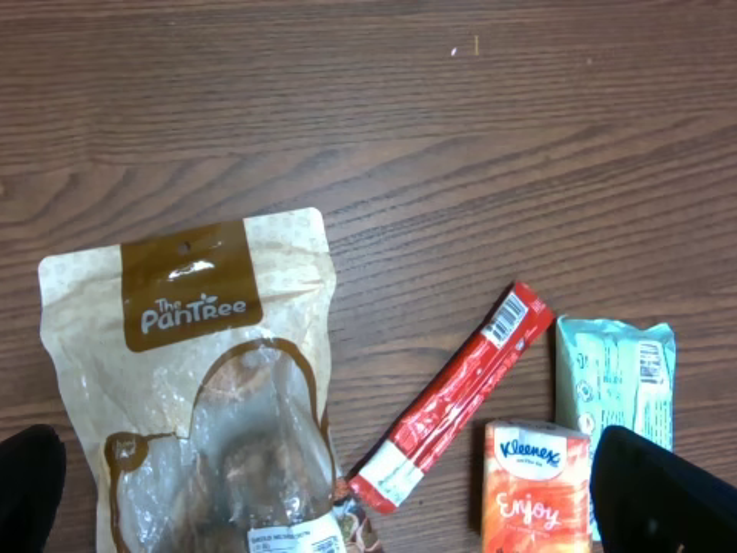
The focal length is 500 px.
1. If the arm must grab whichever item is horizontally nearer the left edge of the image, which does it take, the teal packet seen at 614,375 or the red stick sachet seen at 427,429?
The red stick sachet.
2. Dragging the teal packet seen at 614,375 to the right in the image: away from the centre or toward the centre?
Away from the centre.
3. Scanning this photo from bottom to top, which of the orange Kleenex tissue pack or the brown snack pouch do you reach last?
The brown snack pouch.
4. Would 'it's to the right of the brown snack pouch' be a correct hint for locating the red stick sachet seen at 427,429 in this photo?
Yes.
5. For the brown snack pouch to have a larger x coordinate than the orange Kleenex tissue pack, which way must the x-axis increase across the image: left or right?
Left.
